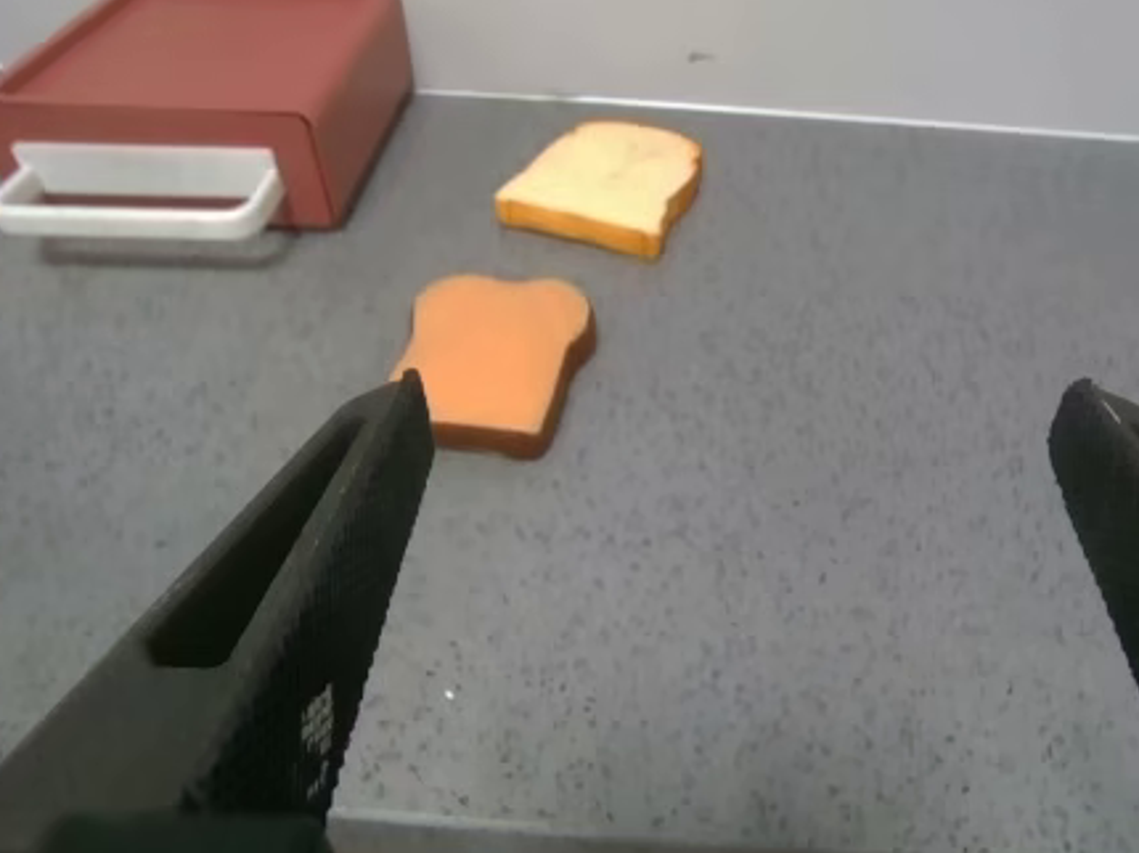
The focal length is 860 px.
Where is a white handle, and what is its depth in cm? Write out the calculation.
Location: (59, 168)
Endpoints: (1, 188), (282, 195)
Size in pixels = sqrt((282 - 1)**2 + (195 - 188)**2) = 281 px
Real size ~ 15.5 cm
Depth = focal length * real size / size in pixels = 860 * 15.5 / 281 = 47.4 cm
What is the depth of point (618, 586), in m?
0.36
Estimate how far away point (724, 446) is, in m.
0.42
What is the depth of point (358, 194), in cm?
57.2
